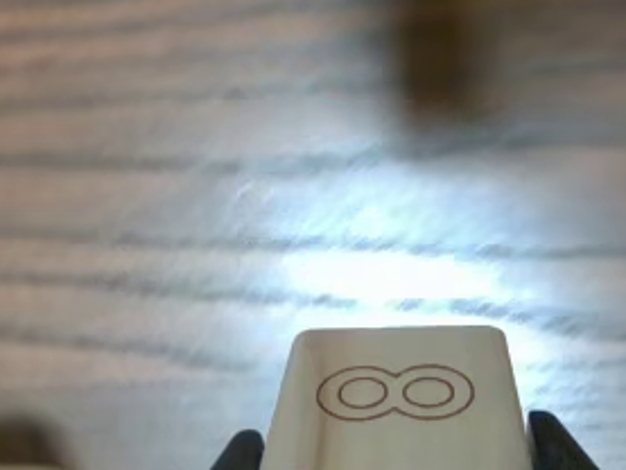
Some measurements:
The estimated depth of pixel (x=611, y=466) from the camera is 173 mm.
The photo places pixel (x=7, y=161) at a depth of 161 mm.
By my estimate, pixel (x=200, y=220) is 159 mm from the camera.
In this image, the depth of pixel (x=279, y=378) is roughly 177 mm.
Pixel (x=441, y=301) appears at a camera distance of 159 mm.
